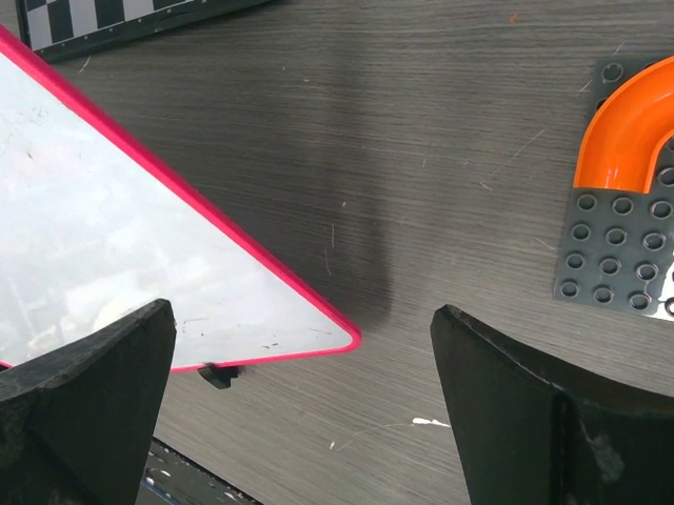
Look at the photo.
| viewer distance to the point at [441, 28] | 10.8 inches |
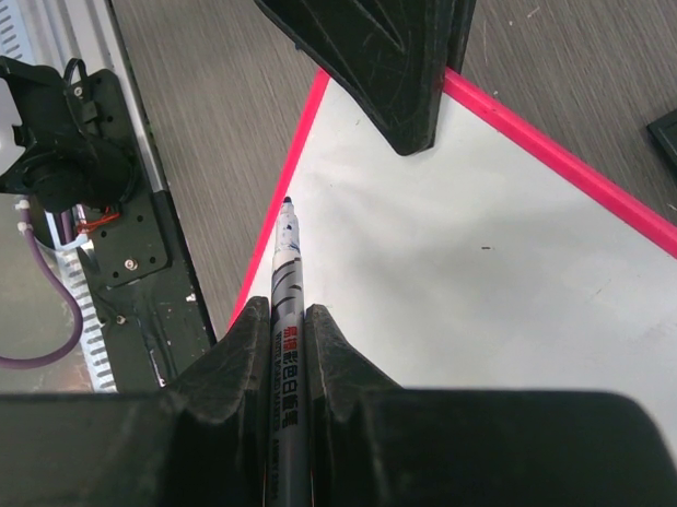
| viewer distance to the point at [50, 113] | 12.0 inches |
